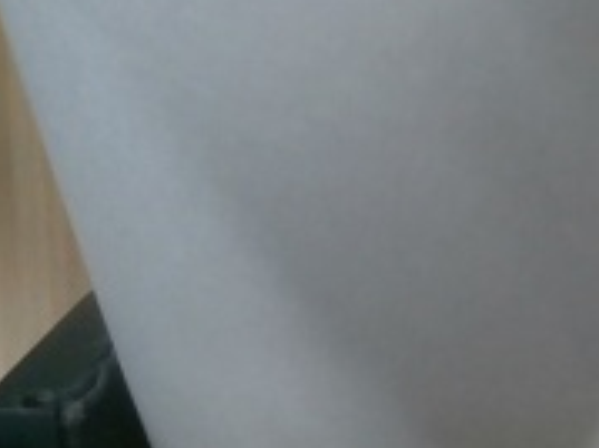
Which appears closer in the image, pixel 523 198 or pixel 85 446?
pixel 523 198

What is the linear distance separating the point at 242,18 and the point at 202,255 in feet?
0.056

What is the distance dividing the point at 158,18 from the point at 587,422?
0.040 metres

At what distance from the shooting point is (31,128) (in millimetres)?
278

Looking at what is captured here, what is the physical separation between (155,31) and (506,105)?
2.0cm

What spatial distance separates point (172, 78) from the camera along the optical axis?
0.043 meters

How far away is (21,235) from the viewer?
0.806 ft

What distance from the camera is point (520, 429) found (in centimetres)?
5.1

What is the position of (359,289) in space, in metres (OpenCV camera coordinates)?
(0.004, 0.004, 0.047)

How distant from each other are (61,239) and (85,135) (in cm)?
20.2

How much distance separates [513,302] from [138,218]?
1.03 inches

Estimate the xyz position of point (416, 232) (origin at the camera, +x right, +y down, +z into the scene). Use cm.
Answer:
(0.7, 0.1, 4.3)

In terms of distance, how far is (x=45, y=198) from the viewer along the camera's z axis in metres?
0.255

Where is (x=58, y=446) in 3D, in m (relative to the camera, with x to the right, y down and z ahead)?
(-0.022, 0.021, 0.068)

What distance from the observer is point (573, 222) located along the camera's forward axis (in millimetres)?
41

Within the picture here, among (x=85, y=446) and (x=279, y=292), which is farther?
(x=85, y=446)

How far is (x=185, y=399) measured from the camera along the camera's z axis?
2.43 inches

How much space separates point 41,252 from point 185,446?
7.40 inches

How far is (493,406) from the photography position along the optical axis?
50 millimetres

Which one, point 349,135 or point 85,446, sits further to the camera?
point 85,446

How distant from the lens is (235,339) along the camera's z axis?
2.11 inches
